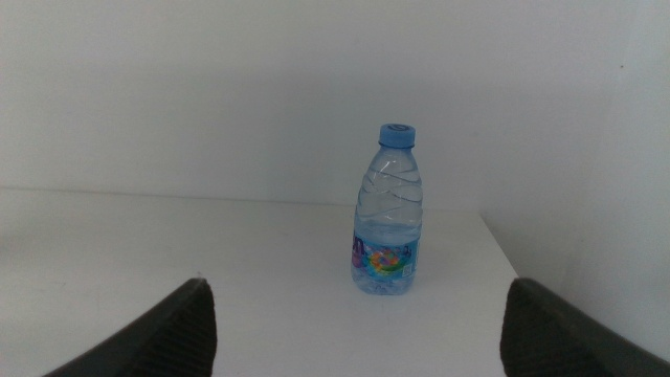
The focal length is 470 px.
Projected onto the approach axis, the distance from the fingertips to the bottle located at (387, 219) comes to 11.8 inches.
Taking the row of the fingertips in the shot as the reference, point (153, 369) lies below it.
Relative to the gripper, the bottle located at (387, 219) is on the right.
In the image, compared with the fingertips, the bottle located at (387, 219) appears higher.
